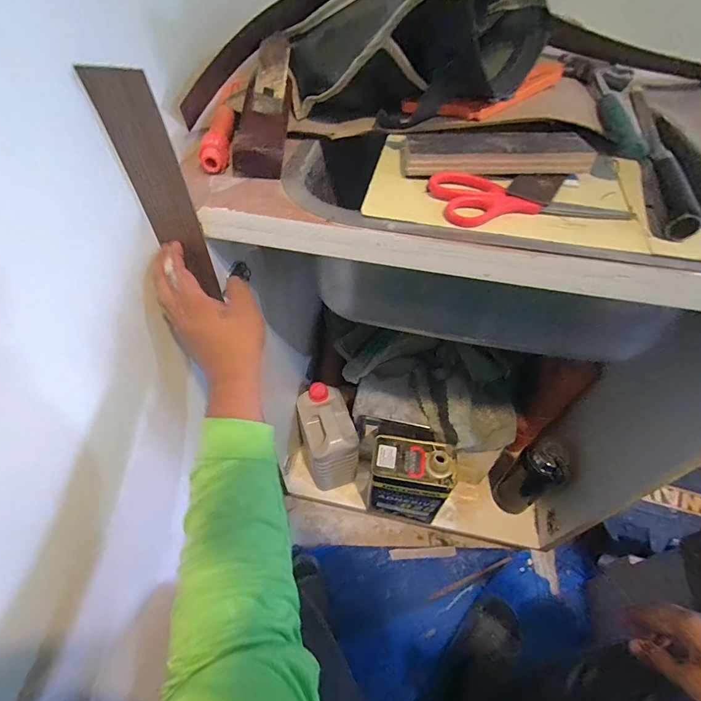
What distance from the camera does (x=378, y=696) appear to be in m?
0.72

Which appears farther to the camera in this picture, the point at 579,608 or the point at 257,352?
the point at 579,608

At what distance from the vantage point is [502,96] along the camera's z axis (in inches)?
16.45

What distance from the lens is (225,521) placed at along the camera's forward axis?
31.3 centimetres

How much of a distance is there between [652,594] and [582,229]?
30.37 inches

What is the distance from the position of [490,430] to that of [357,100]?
640 mm

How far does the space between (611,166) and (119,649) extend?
786 millimetres

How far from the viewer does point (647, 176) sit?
0.38m

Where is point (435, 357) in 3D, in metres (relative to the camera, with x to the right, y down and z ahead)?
(0.199, 0.017, 0.879)

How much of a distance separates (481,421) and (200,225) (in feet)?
2.14

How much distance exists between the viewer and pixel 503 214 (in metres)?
0.34

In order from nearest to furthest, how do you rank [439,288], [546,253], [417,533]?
[546,253] < [439,288] < [417,533]

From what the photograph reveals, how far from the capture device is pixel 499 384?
86.2cm

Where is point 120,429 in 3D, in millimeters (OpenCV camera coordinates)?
(-245, 84, 402)

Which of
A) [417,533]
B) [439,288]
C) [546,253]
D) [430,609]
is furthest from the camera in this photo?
[417,533]

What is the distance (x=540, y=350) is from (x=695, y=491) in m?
0.86

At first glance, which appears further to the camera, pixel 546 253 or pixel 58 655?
pixel 58 655

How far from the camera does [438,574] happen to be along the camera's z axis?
0.91 meters

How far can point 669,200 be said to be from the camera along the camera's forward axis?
336 millimetres

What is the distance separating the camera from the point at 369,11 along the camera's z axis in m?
0.40

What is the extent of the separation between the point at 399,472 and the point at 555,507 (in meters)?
0.37

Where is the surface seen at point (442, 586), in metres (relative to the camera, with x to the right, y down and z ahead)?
(0.218, 0.559, 0.894)

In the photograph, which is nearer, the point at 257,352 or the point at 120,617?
the point at 257,352
